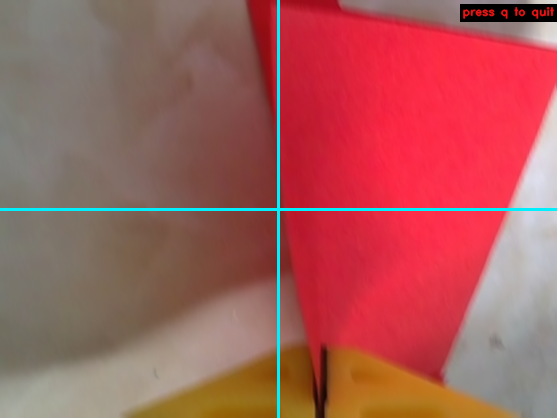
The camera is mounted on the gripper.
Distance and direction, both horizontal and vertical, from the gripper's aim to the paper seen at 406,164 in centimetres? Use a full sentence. In the wrist camera view, aligning the jaws with the paper seen at 406,164 takes a move of 1.8 cm right and 2.7 cm up.
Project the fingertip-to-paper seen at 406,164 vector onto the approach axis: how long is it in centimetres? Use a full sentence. Along where the gripper points, the separation between its tips and the paper seen at 406,164 is 3.1 cm.
